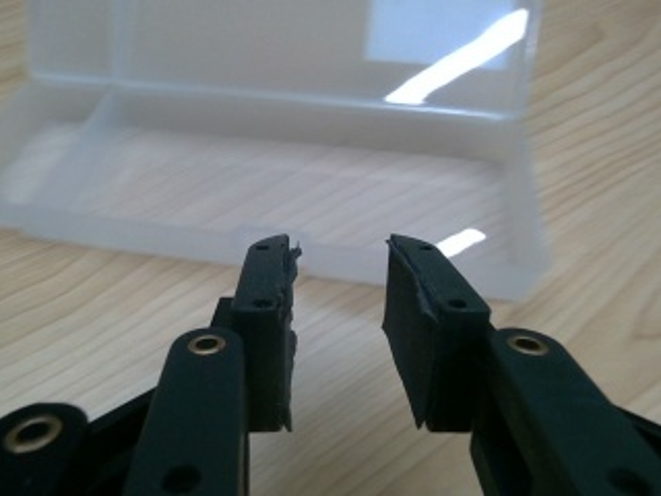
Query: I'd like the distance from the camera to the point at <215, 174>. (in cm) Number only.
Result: 18.5
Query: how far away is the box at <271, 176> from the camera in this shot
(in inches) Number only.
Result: 7.3
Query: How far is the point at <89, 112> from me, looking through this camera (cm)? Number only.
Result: 20.7
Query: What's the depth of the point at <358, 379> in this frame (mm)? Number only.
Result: 137
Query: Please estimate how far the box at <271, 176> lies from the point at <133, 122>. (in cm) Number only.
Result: 7.6
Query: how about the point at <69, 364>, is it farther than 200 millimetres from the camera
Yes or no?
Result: No
